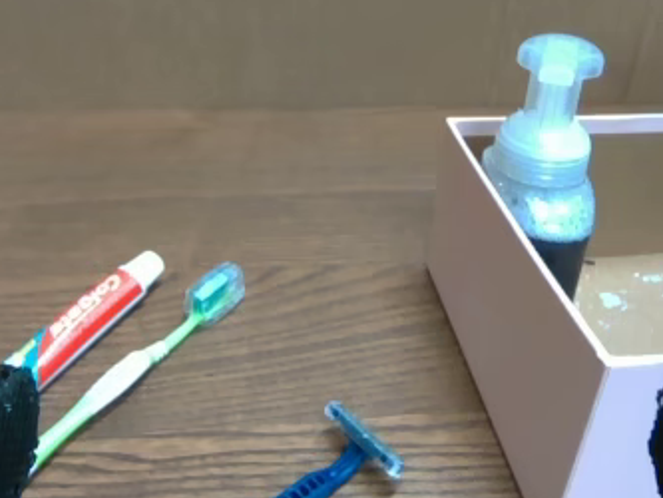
If the box drawn around the small bottle seen at (536,156) is expanded until it covers the green toothbrush seen at (214,293) too, which vertical edge of the box stays where it was, the right or left one?
Right
A scan reads the image's pixels row by row starting from the top. Which does it reach first, the green toothbrush seen at (214,293) or the small bottle seen at (536,156)?
The small bottle
To guide a person at the camera from the small bottle seen at (536,156) to the green toothbrush seen at (214,293), do I say go right or left?
Left
